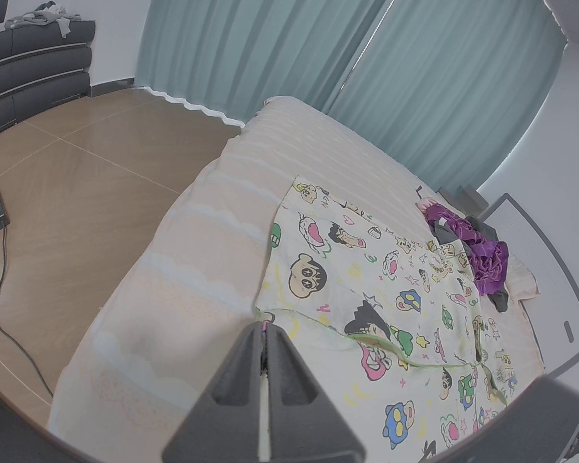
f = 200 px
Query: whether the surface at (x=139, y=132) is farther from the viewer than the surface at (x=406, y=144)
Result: no
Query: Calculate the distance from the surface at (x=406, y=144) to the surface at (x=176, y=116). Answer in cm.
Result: 180.8 centimeters
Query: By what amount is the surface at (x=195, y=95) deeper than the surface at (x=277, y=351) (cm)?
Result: 127.5 centimeters
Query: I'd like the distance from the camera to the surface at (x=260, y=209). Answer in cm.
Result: 23.6 centimeters
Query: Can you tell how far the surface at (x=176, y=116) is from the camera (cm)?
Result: 118.0 centimeters
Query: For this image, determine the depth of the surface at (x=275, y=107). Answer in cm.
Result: 70.4 centimeters
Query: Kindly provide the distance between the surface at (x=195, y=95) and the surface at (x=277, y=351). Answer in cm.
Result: 188.5 centimeters
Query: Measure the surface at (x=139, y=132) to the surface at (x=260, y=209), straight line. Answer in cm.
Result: 115.2 centimeters
